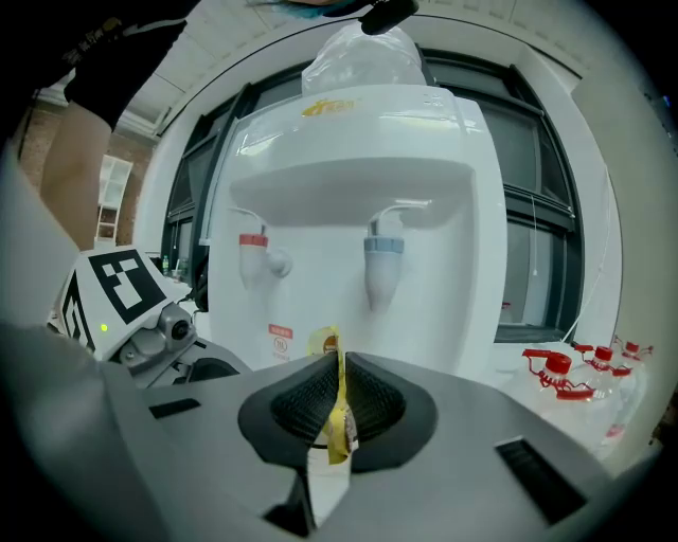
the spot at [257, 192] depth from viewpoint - 166 millimeters
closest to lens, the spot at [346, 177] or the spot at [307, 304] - the spot at [346, 177]
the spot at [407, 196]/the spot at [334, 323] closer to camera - the spot at [407, 196]
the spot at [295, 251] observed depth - 176 millimeters
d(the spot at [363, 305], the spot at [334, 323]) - 38 millimeters
